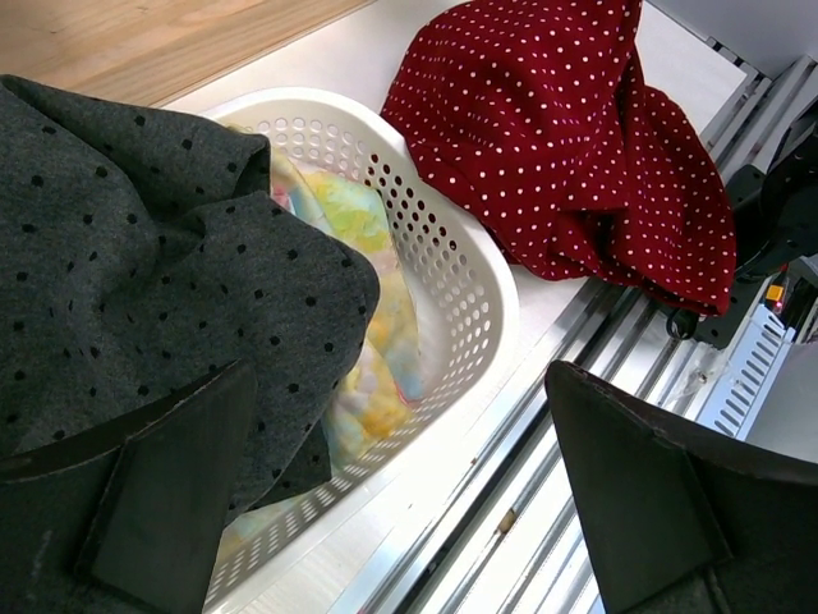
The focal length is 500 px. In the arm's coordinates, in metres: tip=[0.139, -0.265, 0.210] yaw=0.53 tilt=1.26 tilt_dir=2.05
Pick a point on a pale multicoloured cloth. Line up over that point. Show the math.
Pale multicoloured cloth: at (364, 371)
Where the gripper would land: (358, 448)
Gap right in the image ~ 0.001 m
Gap up in the image ~ 0.043 m
Image right, in the arm's axes = (cos(yaw), sin(yaw)) = (cos(0.53), sin(0.53)) = (0.863, 0.506)
Image up, in the arm's axes = (-sin(yaw), cos(yaw)) = (-0.506, 0.863)
Move = gap right * image right + gap up * image up = 0.001 * (0.863, 0.506) + 0.043 * (-0.506, 0.863) = (-0.021, 0.038) m
Goal = tip + move = (0.139, -0.265) + (-0.021, 0.038) = (0.118, -0.227) m
Distance to move = sqrt((-0.021)**2 + 0.038**2) = 0.043 m
Already lined up (within 0.02 m)? 0.043 >= 0.02, so no
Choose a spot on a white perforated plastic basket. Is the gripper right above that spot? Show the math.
White perforated plastic basket: at (476, 293)
Where the gripper would land: (358, 448)
Gap right in the image ~ 0.067 m
Gap up in the image ~ 0.093 m
Image right, in the arm's axes = (cos(yaw), sin(yaw)) = (cos(0.53), sin(0.53)) = (0.863, 0.506)
Image up, in the arm's axes = (-sin(yaw), cos(yaw)) = (-0.506, 0.863)
Move = gap right * image right + gap up * image up = 0.067 * (0.863, 0.506) + 0.093 * (-0.506, 0.863) = (0.011, 0.114) m
Goal = tip + move = (0.139, -0.265) + (0.011, 0.114) = (0.150, -0.151) m
Distance to move = sqrt(0.011**2 + 0.114**2) = 0.115 m
Lined up (within 0.02 m)? 0.115 >= 0.02, so no
